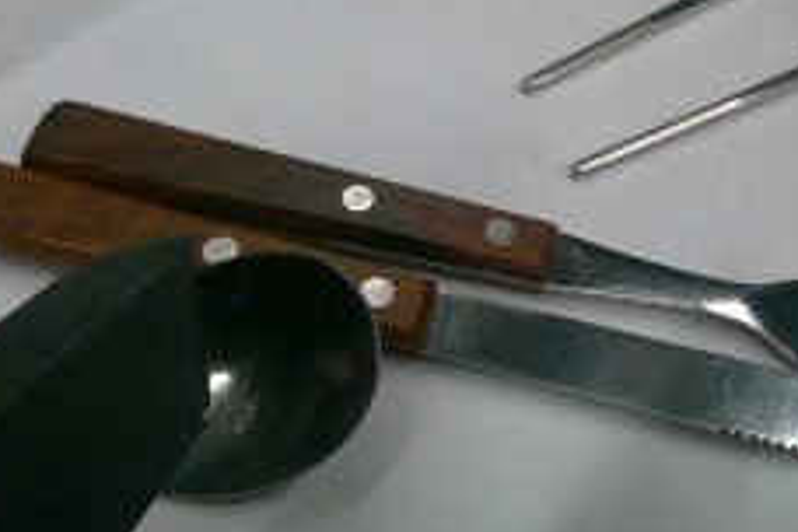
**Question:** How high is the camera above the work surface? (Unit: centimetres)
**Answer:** 12.4 cm

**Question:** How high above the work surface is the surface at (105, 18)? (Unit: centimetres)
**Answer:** 0.0 cm

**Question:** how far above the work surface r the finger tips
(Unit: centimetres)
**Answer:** 3.1 cm

